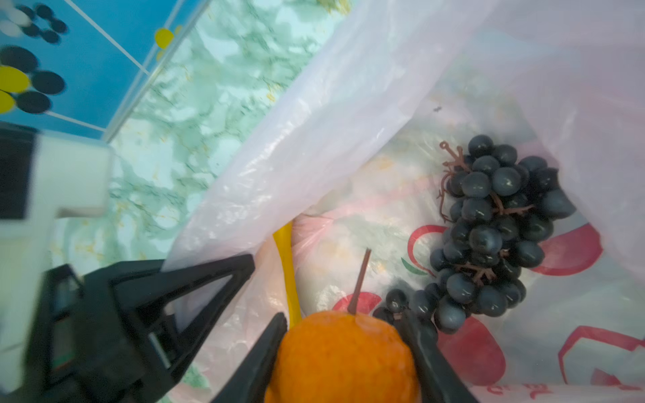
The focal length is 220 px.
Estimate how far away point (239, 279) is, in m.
0.165
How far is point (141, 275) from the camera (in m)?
0.128
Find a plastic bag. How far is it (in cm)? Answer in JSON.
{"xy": [373, 48], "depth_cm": 9.5}
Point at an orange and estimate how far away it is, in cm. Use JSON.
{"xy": [343, 358], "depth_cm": 6.6}
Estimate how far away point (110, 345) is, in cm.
9.1
